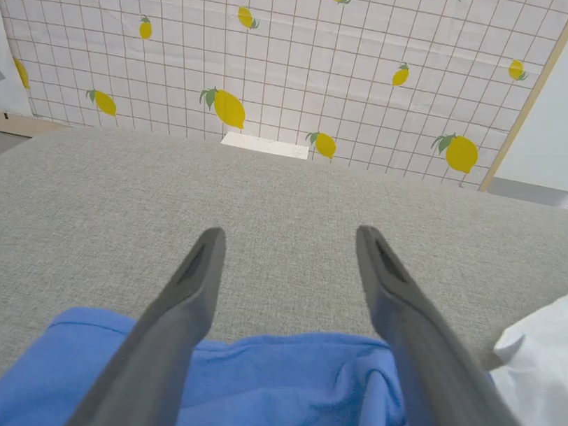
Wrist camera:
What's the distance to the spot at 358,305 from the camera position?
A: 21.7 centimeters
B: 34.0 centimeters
A: 21.7 centimeters
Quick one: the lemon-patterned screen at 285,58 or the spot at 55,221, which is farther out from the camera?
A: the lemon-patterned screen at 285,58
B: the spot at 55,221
A: the lemon-patterned screen at 285,58
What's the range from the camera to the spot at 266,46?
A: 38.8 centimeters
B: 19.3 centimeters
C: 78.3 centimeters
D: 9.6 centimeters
C: 78.3 centimeters
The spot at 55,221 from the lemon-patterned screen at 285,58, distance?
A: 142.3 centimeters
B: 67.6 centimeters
B: 67.6 centimeters
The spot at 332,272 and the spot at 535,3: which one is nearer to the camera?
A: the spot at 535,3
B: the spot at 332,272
B: the spot at 332,272
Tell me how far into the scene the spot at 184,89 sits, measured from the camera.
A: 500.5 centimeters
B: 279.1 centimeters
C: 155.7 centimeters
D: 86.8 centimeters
D: 86.8 centimeters
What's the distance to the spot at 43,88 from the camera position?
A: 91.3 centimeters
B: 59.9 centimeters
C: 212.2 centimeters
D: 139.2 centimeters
A: 91.3 centimeters
